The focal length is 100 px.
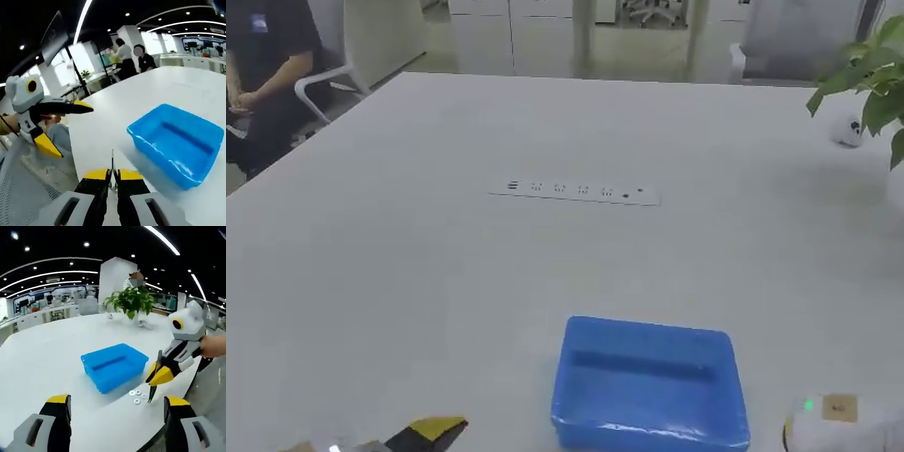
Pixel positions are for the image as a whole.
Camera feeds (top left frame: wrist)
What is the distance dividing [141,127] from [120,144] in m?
0.07

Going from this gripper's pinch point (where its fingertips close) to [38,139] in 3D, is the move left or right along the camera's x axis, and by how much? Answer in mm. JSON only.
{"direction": "left", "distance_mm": 113}

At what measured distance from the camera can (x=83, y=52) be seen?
3509 millimetres

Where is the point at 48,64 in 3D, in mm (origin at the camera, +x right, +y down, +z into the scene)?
(-711, -558, 837)

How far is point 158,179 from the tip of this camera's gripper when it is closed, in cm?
8.6

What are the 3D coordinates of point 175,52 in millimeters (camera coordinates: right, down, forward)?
(3290, -3282, 3760)

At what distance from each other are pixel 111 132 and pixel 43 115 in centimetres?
19.2

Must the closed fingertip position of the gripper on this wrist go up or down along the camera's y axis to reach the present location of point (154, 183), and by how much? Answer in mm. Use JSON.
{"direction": "down", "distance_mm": 46}

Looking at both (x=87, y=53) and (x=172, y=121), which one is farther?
(x=87, y=53)

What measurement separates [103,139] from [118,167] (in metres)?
0.10

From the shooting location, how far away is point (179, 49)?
13.827ft

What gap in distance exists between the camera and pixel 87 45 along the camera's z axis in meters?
3.47

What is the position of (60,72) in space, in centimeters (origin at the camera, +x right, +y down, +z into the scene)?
(-211.4, -169.7, 340.8)

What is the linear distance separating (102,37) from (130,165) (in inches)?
76.30

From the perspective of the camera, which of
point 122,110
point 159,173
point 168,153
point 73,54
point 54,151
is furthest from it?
point 73,54

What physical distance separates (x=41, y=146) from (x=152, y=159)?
186 mm

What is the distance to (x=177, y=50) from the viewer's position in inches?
173.47

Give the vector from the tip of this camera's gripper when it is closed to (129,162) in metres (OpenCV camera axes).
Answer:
(0.030, 0.029, 0.063)

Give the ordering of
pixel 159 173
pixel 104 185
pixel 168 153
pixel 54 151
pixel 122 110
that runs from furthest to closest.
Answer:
pixel 122 110 → pixel 168 153 → pixel 159 173 → pixel 54 151 → pixel 104 185

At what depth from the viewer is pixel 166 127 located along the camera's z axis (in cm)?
22.0

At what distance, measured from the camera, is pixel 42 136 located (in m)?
0.12

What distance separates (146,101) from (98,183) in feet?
1.18

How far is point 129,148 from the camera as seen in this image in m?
0.21

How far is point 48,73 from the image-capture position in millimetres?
3225

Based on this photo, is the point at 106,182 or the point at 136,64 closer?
the point at 106,182

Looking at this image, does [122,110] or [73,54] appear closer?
[122,110]

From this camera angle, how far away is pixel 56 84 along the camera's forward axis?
11.471 ft
